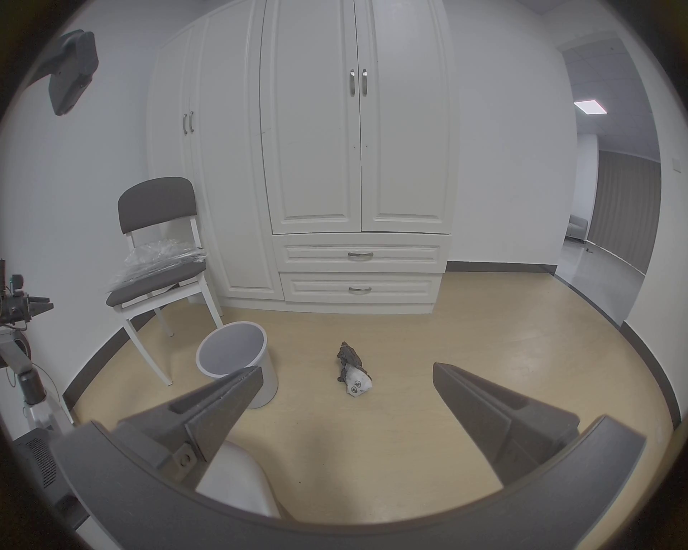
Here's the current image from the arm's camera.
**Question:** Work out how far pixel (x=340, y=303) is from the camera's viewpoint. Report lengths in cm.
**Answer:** About 96.0 centimeters.

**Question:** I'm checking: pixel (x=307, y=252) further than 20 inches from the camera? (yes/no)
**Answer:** Yes

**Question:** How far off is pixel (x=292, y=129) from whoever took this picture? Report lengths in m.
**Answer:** I'd estimate 0.598 meters.

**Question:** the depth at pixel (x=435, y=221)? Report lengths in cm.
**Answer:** Around 72.3 centimeters.

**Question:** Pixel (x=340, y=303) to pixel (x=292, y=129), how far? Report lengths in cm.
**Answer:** Approximately 81.8 centimeters.

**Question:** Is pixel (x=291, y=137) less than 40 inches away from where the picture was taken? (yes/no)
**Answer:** Yes

